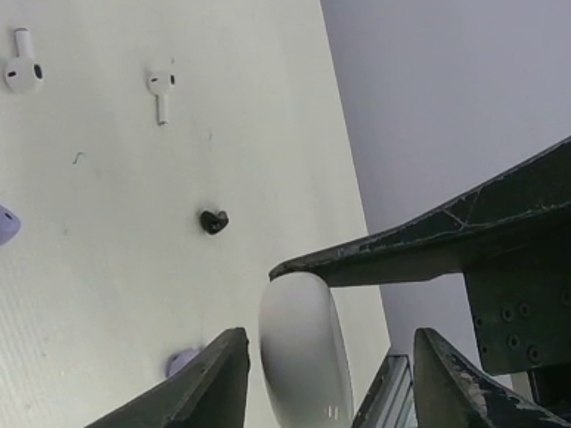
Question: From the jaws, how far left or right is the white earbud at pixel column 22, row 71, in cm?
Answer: My estimate is 13.1 cm to the left.

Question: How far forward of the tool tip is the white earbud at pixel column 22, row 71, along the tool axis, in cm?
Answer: Roughly 13.9 cm ahead of the tips.

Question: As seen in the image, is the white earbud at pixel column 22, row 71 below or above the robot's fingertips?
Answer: The white earbud at pixel column 22, row 71 appears above the robot's fingertips in the image.

